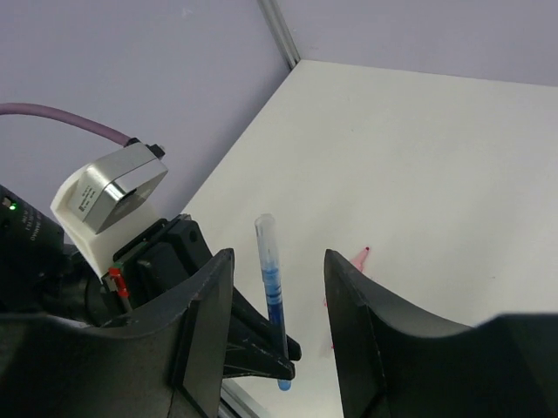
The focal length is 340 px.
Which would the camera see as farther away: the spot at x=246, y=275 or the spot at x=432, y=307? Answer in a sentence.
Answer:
The spot at x=246, y=275 is the farther one.
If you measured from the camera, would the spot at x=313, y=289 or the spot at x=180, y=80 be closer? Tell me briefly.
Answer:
the spot at x=313, y=289
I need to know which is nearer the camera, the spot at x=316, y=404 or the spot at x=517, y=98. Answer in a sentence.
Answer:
The closer one is the spot at x=316, y=404.
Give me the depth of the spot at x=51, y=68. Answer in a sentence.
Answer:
The camera is 53.7 cm from the spot at x=51, y=68.
